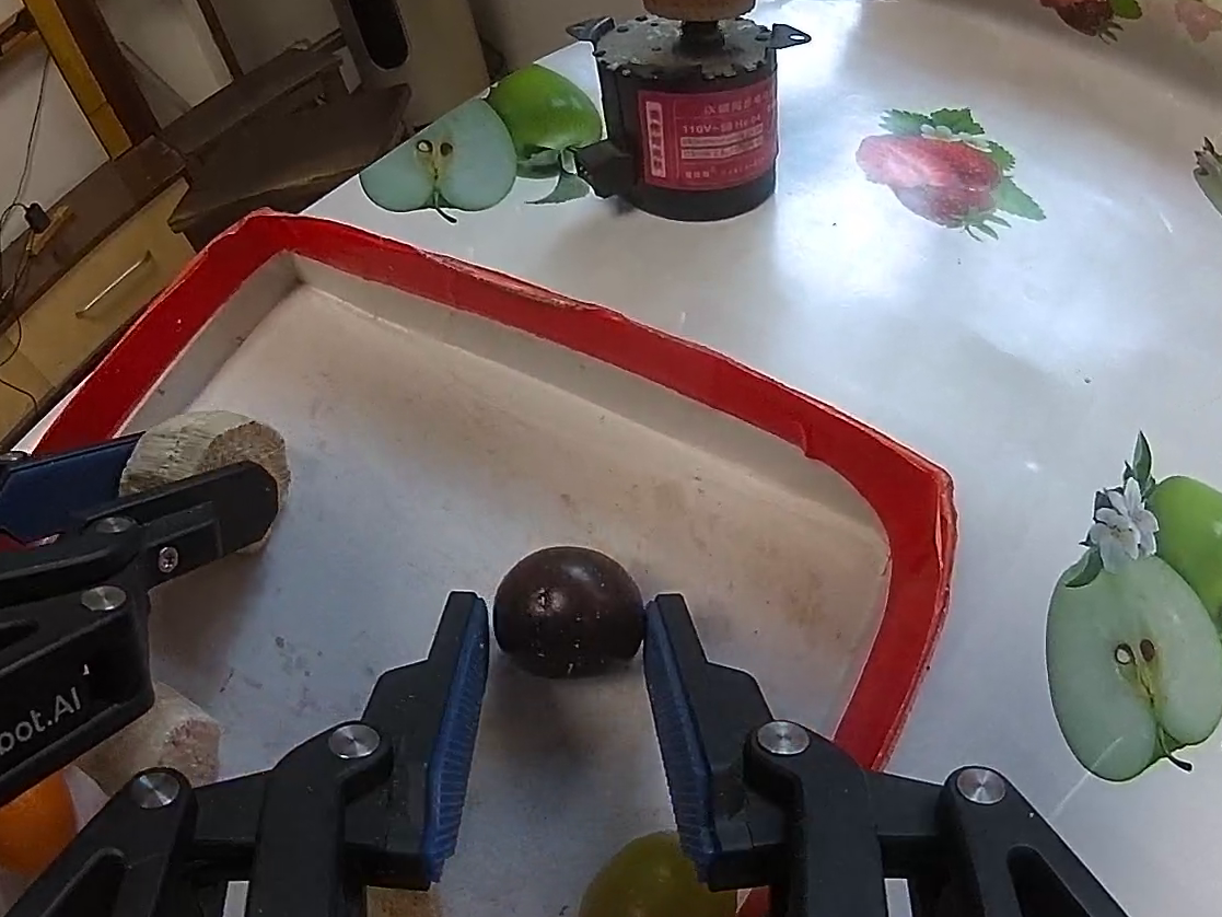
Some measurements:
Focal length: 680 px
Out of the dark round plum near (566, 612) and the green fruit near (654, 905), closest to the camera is the green fruit.
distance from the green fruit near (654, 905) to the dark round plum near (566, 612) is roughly 0.053 meters
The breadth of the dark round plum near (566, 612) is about 0.027 meters.
